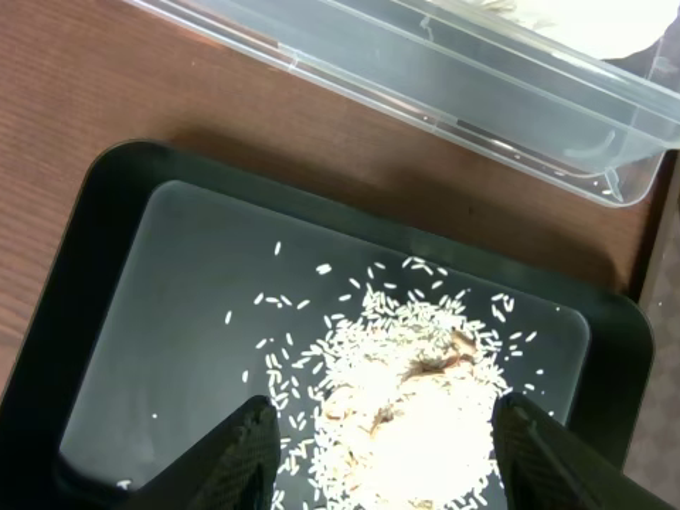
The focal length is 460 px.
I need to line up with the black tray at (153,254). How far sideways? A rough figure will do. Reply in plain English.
Should be 12 cm to the left.
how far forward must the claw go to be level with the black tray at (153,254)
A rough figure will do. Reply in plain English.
Around 14 cm to go.
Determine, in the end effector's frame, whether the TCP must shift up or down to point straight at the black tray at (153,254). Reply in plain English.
Go down.
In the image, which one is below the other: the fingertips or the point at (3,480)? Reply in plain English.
The point at (3,480) appears below the fingertips in the image.
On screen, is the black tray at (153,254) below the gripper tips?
No.
